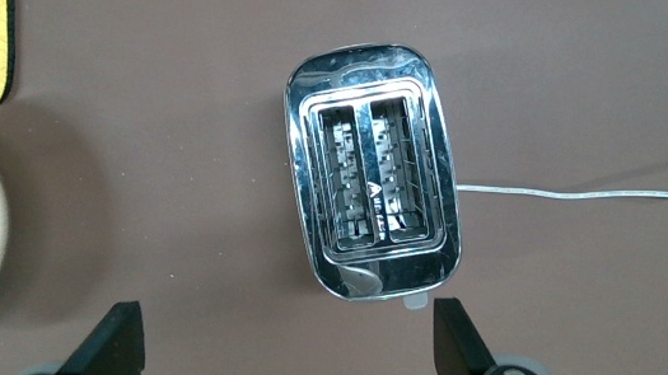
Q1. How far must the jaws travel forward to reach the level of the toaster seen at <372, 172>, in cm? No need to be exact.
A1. 32 cm.

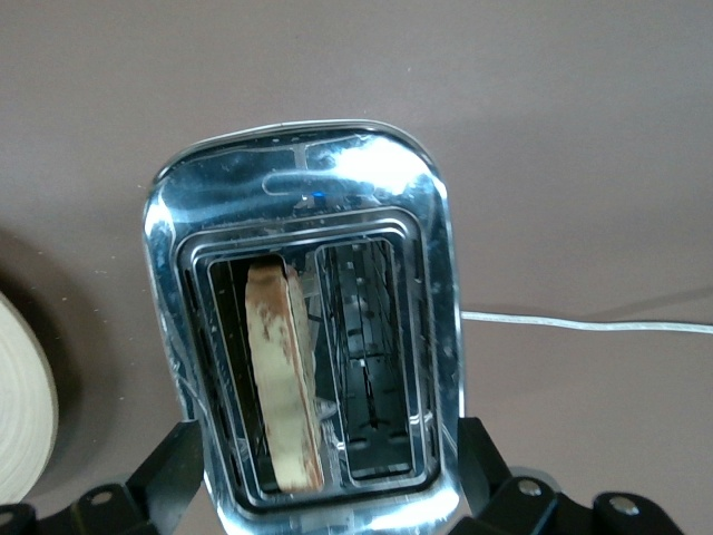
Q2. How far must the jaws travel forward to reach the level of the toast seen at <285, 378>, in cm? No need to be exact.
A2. 3 cm.

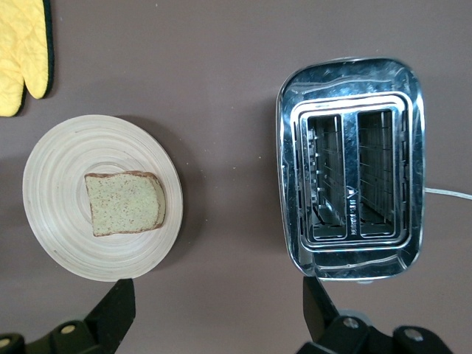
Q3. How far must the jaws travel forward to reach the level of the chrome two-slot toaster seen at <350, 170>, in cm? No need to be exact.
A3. 15 cm.

